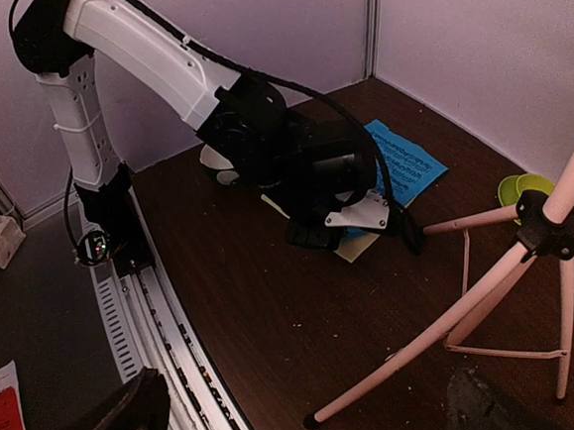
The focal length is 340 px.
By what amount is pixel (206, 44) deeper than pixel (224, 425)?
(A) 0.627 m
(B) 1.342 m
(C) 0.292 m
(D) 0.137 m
(C) 0.292 m
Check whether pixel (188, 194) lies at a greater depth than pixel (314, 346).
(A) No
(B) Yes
(B) Yes
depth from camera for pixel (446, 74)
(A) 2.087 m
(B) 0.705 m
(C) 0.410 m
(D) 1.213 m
(B) 0.705 m
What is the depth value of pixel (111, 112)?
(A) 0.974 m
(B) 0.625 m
(B) 0.625 m
